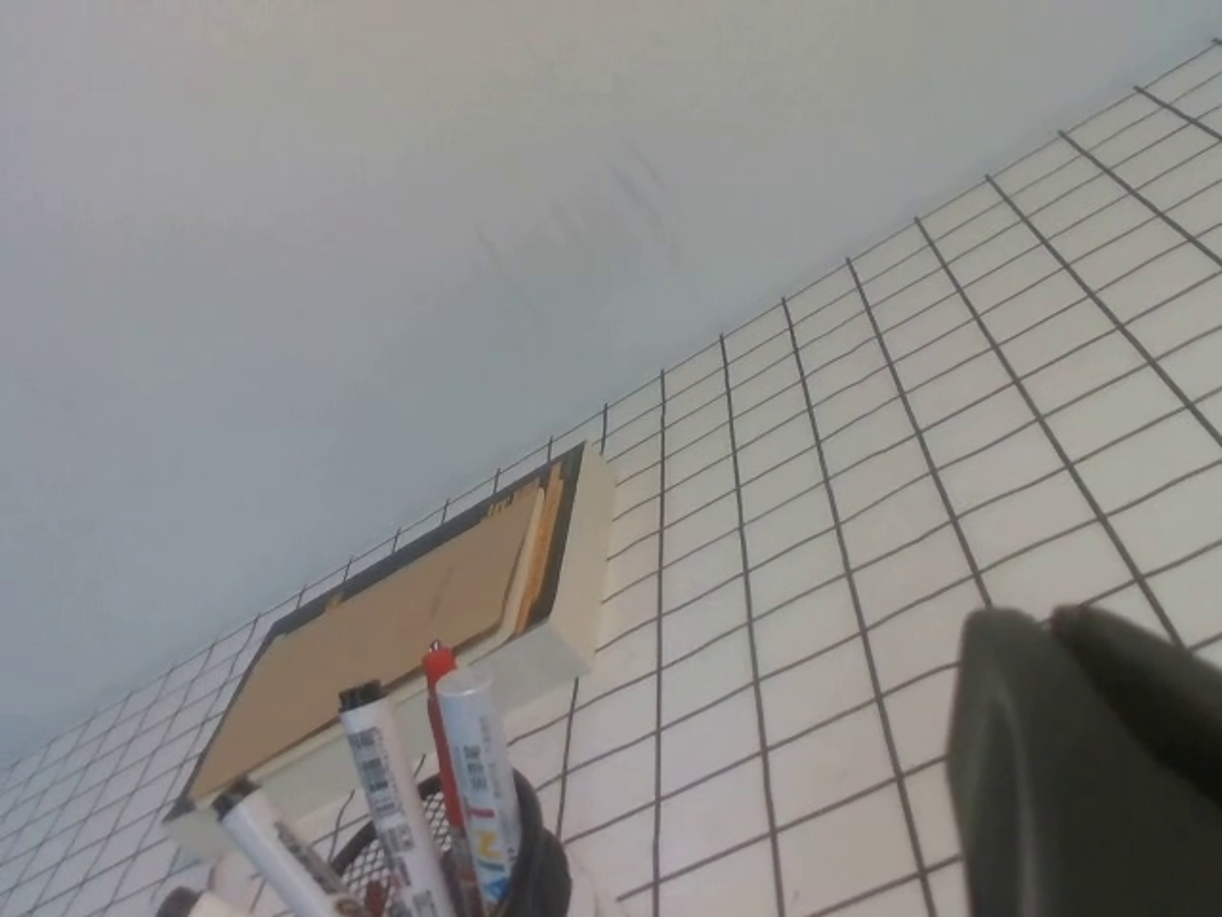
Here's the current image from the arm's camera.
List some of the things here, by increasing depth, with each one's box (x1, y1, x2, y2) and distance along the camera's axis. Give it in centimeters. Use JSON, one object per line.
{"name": "white marker", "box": [437, 667, 521, 915], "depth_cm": 29.9}
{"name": "red pen", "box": [422, 642, 483, 917], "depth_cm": 31.7}
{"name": "white marker", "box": [212, 778, 369, 917], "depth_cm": 32.9}
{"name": "white marker", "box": [340, 680, 456, 917], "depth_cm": 33.9}
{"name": "brown notebook", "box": [189, 483, 542, 800], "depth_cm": 60.6}

